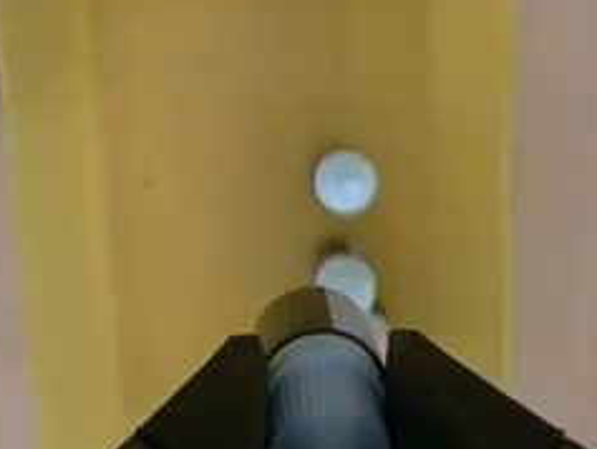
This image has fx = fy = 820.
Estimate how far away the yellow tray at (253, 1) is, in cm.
26.5
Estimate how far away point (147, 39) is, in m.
0.259
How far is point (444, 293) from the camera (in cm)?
26.8
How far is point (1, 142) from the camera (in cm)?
26.6
